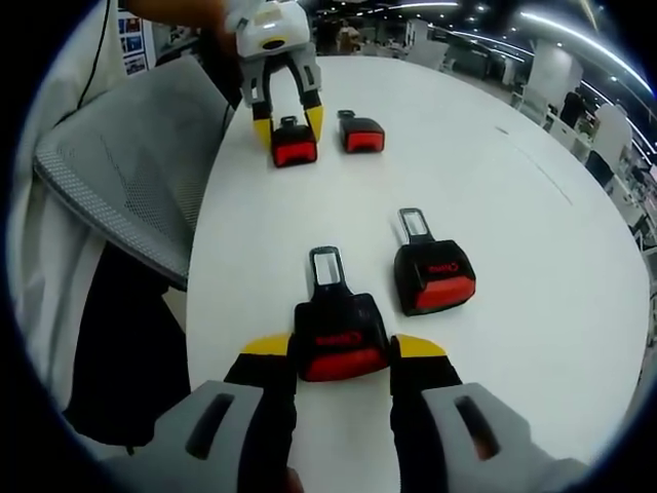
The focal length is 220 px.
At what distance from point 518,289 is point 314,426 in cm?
21.5

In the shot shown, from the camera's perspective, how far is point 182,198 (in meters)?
0.213

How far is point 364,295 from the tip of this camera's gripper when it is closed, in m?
0.035

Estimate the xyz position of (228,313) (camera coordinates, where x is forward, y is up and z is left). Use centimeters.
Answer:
(14.5, -5.1, 8.0)

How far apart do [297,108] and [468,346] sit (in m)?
0.452

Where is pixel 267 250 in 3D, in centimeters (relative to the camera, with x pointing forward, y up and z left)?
(18.0, -0.3, 5.7)

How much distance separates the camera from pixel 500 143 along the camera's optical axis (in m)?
0.322

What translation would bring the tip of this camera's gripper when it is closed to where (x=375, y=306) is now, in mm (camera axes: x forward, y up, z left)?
(4, 24, -21)

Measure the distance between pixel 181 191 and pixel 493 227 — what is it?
0.374m

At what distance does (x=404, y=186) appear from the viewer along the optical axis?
0.234 metres

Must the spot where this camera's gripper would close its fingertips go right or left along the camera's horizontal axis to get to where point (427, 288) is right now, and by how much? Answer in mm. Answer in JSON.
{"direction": "right", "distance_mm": 54}

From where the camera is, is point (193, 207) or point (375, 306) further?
point (193, 207)

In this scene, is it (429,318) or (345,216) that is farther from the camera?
(345,216)

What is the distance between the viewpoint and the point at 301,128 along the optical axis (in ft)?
0.789

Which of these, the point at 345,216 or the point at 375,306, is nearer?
the point at 375,306

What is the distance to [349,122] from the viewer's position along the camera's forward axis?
0.246 meters

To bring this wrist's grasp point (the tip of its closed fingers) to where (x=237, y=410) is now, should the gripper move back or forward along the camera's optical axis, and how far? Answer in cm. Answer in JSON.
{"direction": "back", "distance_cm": 7.9}

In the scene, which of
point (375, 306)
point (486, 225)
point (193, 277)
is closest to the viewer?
point (375, 306)

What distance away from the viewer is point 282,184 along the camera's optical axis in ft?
0.760

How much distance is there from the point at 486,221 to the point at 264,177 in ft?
0.873

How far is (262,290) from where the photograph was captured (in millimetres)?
158

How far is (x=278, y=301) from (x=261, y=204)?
10.8cm

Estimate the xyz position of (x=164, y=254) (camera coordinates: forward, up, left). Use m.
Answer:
(0.156, -0.008, 0.156)

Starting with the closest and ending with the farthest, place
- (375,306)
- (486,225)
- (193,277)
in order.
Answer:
(375,306) < (193,277) < (486,225)

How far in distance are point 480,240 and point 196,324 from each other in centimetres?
27.3

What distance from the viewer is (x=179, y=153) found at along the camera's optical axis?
0.220 m

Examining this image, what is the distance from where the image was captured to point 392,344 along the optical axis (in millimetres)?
103
